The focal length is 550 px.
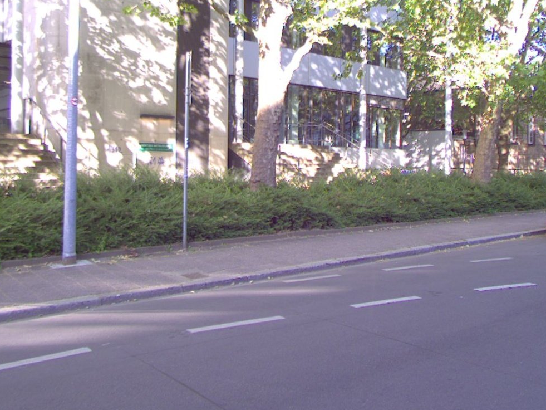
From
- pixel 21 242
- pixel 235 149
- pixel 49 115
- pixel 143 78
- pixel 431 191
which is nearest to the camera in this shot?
pixel 21 242

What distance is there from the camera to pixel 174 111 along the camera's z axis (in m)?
18.2

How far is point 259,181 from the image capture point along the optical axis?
11490 mm

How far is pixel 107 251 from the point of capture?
856cm

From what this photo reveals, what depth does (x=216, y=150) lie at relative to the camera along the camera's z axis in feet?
64.1

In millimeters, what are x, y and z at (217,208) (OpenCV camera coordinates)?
(-1044, 55, 10293)

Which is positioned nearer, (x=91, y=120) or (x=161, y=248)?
(x=161, y=248)

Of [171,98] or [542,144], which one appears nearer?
[171,98]

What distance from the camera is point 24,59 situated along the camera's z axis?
55.9 feet

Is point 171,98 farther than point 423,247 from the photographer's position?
Yes

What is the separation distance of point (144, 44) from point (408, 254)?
11.4 meters

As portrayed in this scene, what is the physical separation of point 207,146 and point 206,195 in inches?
352

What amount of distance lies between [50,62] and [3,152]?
125 inches

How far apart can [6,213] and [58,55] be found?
9422 mm

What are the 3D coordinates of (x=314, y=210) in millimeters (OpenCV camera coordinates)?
(860, 111, 11605)

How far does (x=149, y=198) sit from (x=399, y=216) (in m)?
6.42

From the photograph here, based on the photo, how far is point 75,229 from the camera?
27.1 feet

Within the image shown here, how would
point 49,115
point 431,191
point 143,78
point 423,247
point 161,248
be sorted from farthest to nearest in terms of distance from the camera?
point 143,78 > point 49,115 > point 431,191 > point 423,247 > point 161,248

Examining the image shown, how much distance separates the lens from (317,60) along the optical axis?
29.2 m

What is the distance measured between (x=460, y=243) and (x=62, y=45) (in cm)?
1235

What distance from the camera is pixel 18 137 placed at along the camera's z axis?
51.0 ft

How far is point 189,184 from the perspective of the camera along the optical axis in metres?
11.4

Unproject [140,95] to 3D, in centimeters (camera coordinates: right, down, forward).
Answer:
(-424, -337, 1744)
